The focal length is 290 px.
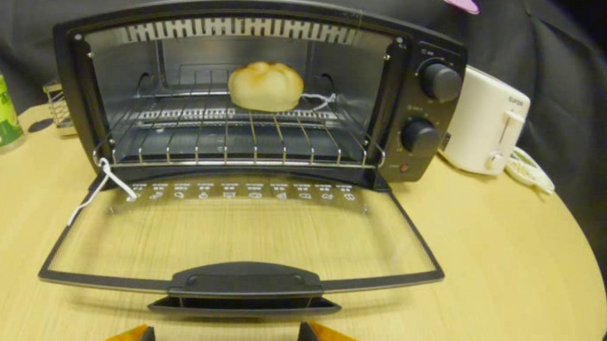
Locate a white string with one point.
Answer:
[117,180]

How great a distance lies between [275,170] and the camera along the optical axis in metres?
0.252

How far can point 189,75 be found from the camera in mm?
377

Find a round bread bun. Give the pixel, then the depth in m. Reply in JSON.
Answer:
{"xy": [265, 86], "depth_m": 0.254}

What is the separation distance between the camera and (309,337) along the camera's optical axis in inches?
4.63

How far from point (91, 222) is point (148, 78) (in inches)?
8.99

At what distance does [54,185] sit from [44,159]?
8.3cm

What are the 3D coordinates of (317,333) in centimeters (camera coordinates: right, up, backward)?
(1.2, -8.9, -12.1)

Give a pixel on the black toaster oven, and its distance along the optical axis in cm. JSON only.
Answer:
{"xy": [406, 86], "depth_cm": 22.2}

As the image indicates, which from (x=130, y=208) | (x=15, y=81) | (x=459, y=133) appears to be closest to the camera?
(x=130, y=208)

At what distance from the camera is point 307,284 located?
5.42 inches

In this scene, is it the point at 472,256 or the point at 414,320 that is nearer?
the point at 414,320

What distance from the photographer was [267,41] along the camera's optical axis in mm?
384

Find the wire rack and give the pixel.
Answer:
[228,137]

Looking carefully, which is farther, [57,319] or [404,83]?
[404,83]

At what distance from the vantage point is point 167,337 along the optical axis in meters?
0.132

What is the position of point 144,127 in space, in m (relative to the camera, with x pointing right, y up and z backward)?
(-0.167, 0.061, -0.282)

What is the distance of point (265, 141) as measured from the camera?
28.2cm

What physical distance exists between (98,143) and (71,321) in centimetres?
17.1

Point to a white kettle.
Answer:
(484, 122)

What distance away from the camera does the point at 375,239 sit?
0.783 ft

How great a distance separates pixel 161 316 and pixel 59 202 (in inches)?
7.16
